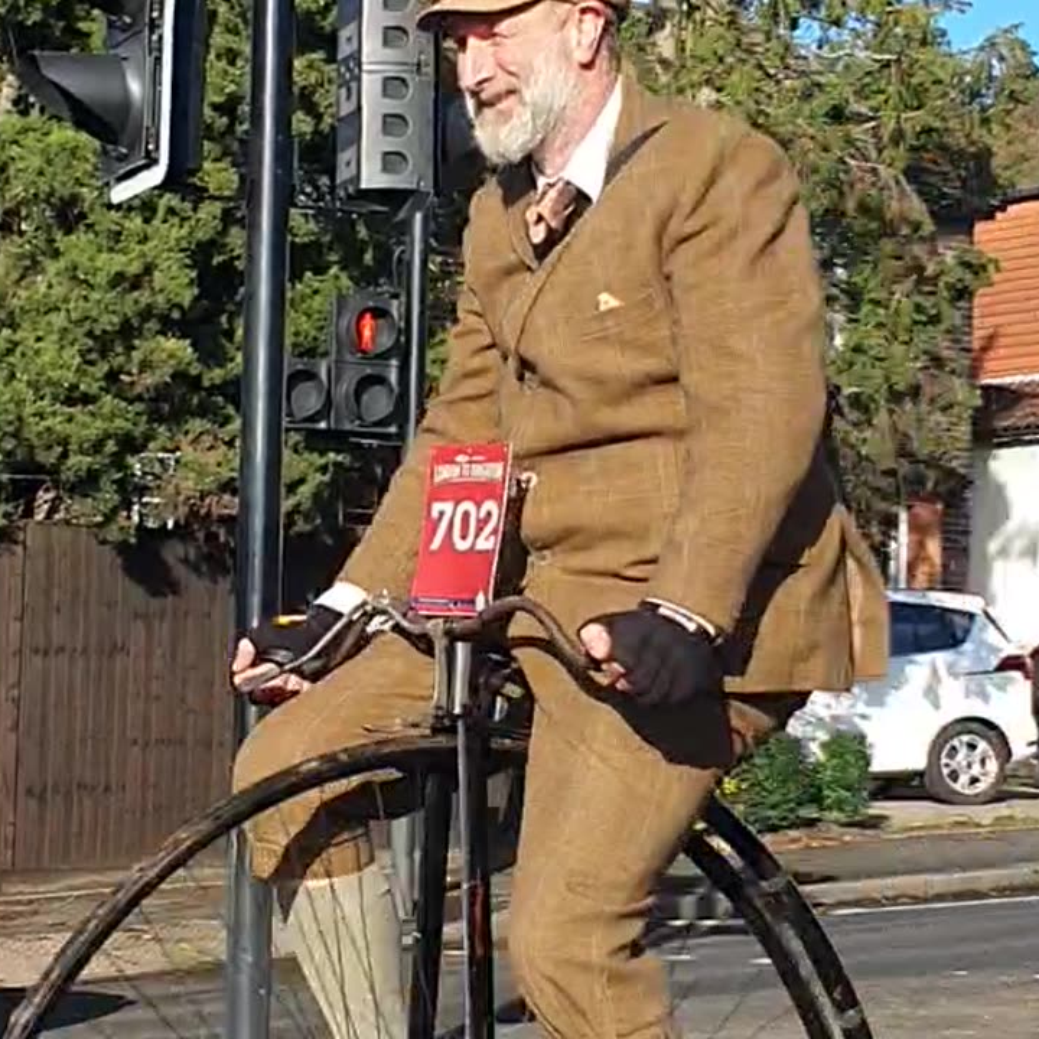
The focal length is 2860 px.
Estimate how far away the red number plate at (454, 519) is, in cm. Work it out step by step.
Opposite edges: (474, 443), (450, 618)
Physical size: about 29.2 cm
Size in the image = sqrt((474 - 450)^2 + (618 - 443)^2) = 177 px
Depth = focal length * physical size / size in the image = 2860 * 29.2 / 177 = 471.8 cm
